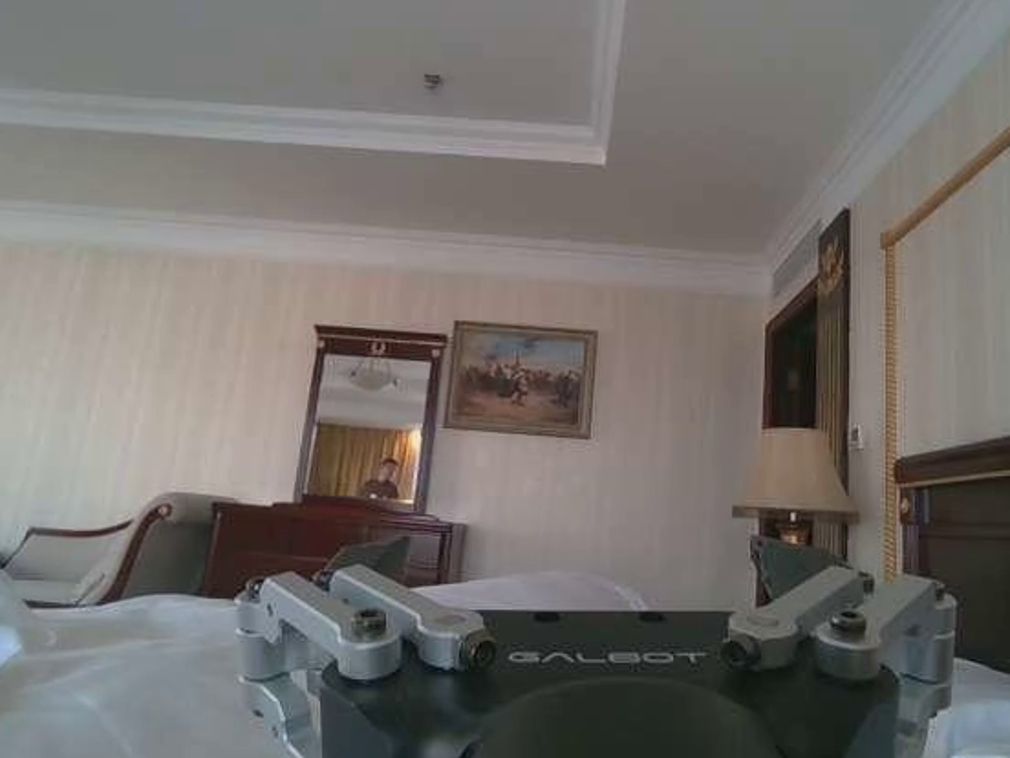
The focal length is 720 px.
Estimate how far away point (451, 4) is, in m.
2.41
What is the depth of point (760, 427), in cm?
387.0
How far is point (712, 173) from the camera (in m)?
3.18
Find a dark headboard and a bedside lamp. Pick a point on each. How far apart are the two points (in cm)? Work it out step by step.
Dark headboard: at (1009, 517), depth ≈ 159.6 cm
Bedside lamp: at (798, 487), depth ≈ 243.6 cm
Gap across the image ≈ 19.1 cm
Depth gap = 243.6 - 159.6 = 84.0 cm
Total distance = √(gap across the image² + depth gap²) = √(19.1² + 84.0²) = 86.1 cm
